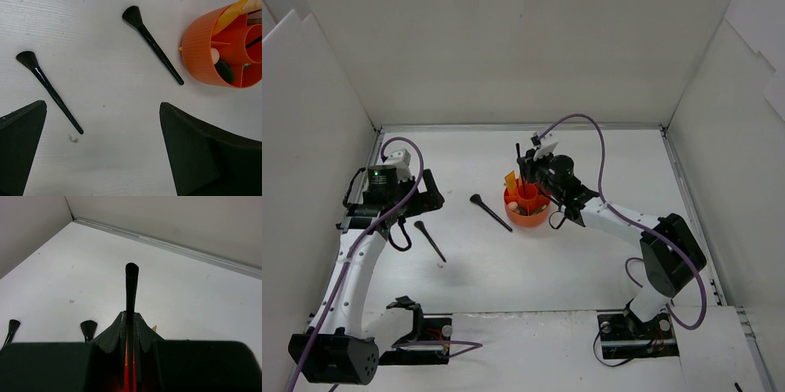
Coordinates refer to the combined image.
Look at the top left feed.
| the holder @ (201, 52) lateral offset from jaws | 0.160 metres to the right |
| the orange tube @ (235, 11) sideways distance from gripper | 0.190 metres to the right |
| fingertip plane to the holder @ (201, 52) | 0.158 metres |
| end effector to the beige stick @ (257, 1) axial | 0.188 metres |
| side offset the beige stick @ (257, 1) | 0.225 metres to the right |
